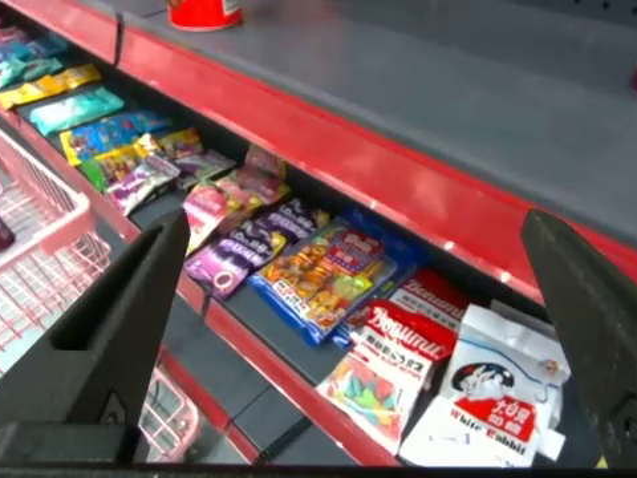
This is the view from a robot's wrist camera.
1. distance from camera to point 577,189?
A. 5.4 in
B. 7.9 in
B
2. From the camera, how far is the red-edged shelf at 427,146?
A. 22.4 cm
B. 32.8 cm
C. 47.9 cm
A
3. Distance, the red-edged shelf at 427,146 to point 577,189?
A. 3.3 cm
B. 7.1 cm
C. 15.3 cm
B
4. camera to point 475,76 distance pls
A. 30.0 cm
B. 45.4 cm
A
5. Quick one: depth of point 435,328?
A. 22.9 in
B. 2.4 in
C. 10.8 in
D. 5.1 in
A
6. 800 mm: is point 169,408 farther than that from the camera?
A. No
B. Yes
B
